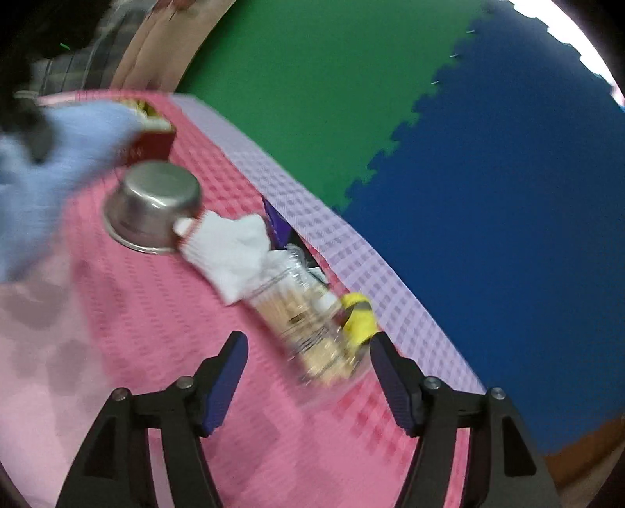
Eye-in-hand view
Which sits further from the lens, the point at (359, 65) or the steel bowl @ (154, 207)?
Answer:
point at (359, 65)
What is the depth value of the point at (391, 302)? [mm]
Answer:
383
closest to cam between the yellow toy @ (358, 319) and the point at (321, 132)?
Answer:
yellow toy @ (358, 319)
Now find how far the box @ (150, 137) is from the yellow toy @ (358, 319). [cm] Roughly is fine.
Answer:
34
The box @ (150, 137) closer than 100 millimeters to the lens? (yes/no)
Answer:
No
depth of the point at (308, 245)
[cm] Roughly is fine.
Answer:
35
